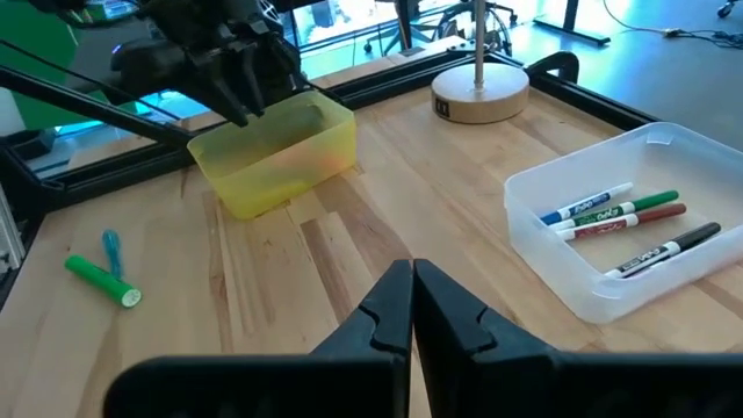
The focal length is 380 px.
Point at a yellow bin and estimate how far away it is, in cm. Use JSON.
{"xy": [293, 163], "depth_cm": 43.1}
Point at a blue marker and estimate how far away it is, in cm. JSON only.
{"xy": [601, 197], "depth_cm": 36.1}
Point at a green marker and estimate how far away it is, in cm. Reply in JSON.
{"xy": [639, 204], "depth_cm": 34.7}
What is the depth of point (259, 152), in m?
0.529
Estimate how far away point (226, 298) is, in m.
0.356
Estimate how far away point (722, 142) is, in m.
1.767
